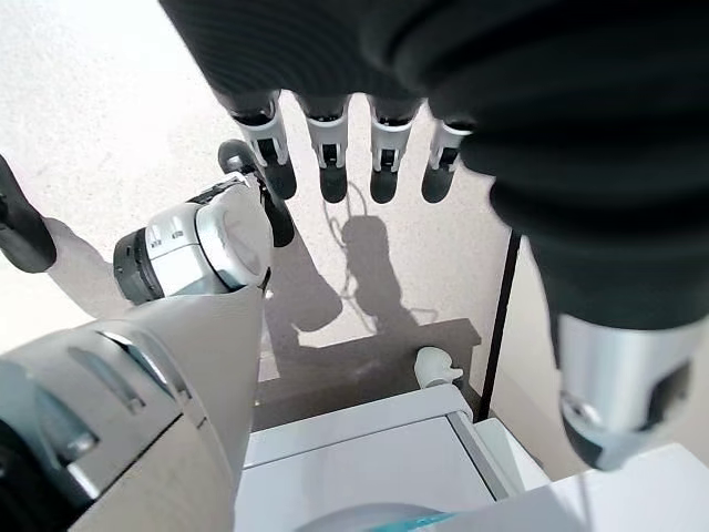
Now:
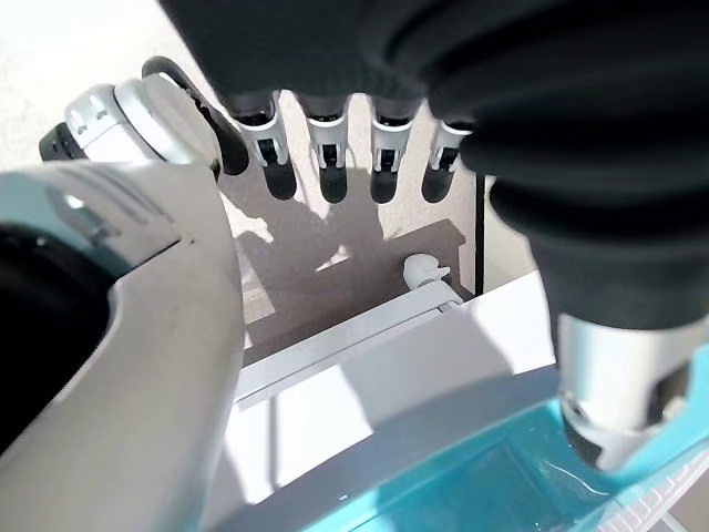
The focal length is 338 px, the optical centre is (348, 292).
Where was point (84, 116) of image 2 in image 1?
[162, 232]
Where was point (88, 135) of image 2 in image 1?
[159, 249]
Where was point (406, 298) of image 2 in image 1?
[414, 396]
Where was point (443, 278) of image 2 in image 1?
[455, 381]
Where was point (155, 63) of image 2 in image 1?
[231, 145]
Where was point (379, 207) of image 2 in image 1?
[402, 297]
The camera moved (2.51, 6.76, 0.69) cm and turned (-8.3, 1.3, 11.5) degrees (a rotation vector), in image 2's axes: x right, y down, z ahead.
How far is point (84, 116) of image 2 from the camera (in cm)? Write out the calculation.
Same point in image 1: (162, 232)
Lens distortion: too large to triangulate
Depth by eye ≈ 22.2 cm
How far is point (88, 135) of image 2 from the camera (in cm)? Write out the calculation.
Same point in image 1: (159, 249)
Lens distortion: small
Corrected for the turn = (159, 249) rotated by (8.3, -1.3, -11.5) degrees = (135, 239)
Disparity in y = 239 - 135 = 104 px
Pixels from centre = 239 - 292 = -53 px
Depth = (focal length * move down - pixels from centre * move ahead) / disparity = (338 * 6.76 - (-53) * 0.69) / 104 = (2284.88 - (-36.57)) / 104 = 2321.45 / 104 = 22.3 cm
